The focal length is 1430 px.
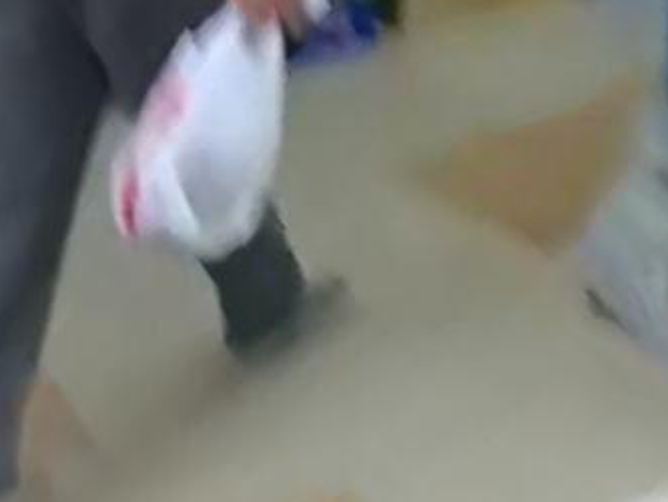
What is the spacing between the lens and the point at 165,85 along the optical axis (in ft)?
4.980

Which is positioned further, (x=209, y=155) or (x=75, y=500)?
(x=75, y=500)

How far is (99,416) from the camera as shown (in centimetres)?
204.9

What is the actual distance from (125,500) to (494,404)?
0.603 m

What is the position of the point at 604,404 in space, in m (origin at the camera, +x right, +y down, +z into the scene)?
(0.416, 0.237, 2.229)

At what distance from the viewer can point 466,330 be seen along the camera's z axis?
2389 millimetres

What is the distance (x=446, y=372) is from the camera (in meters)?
2.347

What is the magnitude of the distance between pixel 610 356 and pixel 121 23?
38.76 inches

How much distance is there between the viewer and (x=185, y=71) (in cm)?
153.4

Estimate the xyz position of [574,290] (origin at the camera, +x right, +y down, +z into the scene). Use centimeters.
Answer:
(39.0, 6.4, 235.7)

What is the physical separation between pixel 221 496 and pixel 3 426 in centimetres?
36.6

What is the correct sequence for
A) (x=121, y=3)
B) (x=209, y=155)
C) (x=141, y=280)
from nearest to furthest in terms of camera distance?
(x=209, y=155), (x=121, y=3), (x=141, y=280)

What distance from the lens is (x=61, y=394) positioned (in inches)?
79.09

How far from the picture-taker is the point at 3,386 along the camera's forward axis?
1.974 metres

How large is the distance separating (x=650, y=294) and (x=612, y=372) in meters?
0.143

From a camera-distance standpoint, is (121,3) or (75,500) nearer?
(121,3)

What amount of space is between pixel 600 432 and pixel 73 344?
31.93 inches

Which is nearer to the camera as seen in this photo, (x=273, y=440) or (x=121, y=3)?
(x=121, y=3)

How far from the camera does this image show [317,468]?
87.01 inches

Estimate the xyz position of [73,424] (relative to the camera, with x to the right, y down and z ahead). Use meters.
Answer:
(-0.376, 0.250, 2.032)

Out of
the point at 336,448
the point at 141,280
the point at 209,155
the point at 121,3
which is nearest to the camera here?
the point at 209,155

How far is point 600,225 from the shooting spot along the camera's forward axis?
7.808 ft

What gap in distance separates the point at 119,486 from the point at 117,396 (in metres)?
0.139
